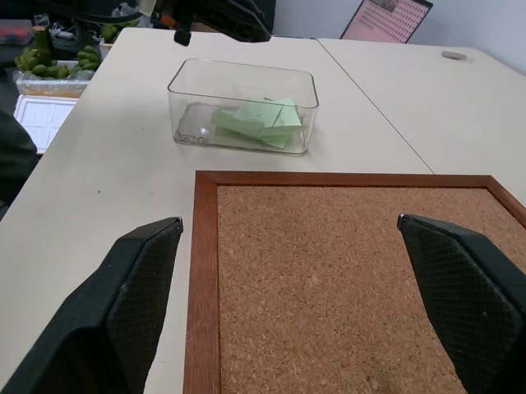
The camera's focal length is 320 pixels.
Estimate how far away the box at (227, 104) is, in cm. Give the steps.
Physical size ~ 15.0 cm
Opposite edges: (169, 98), (315, 115)
Apparent size = sqrt((315 - 169)**2 + (115 - 98)**2) = 147 px
Depth = focal length * physical size / apparent size = 320 * 15.0 / 147 = 32.7 cm
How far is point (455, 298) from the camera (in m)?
0.07
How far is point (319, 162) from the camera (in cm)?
31.8
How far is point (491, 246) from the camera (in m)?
0.07
